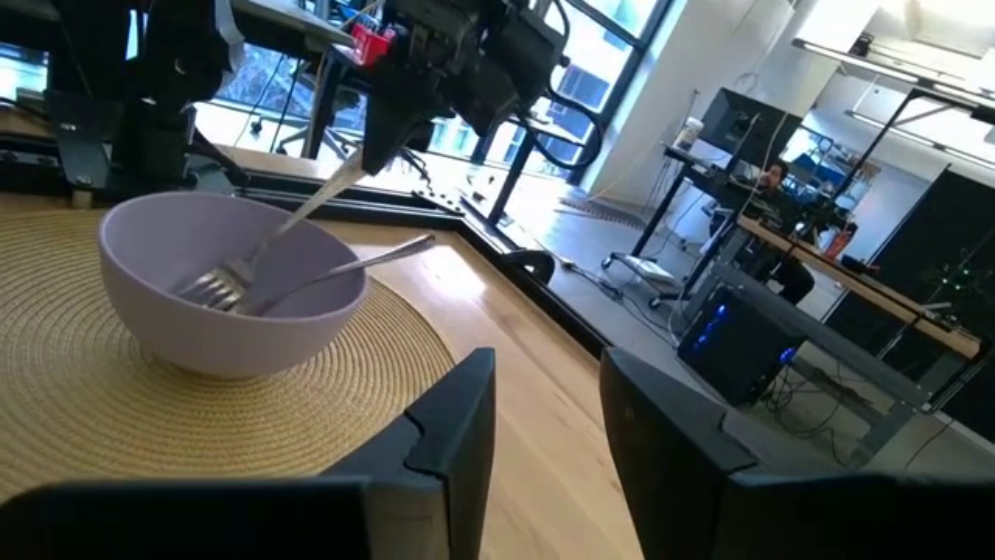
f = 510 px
> Of the right or left border of the picture, which does the metal fork seen at <227, 282> sit away from?
right
> Is the horizontal gap from the metal fork seen at <227, 282> to the right edge bigger than half the image width?
yes
> If the lavender bowl seen at <233, 338> must end up exactly halfway across the photo, which way does it travel, left or right?
right
> Would a small leftward step of the gripper, as seen by the wrist camera, shrink its side-to-side gap to the metal spoon seen at <373, 260>?
yes
